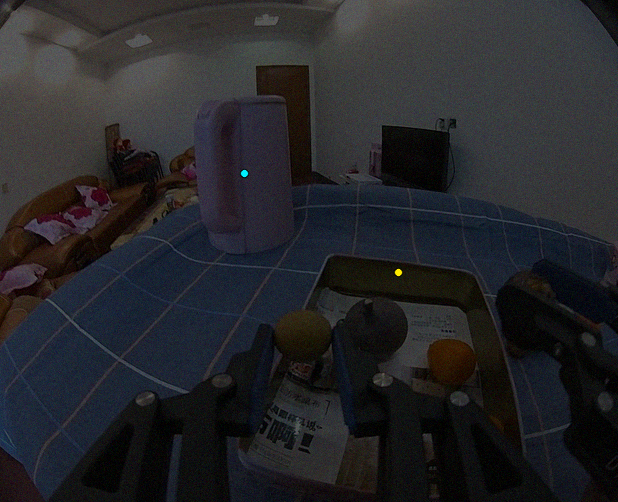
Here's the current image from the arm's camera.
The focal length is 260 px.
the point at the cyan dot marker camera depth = 30.1 cm
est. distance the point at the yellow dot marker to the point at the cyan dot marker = 21.1 cm
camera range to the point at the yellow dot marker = 23.4 cm
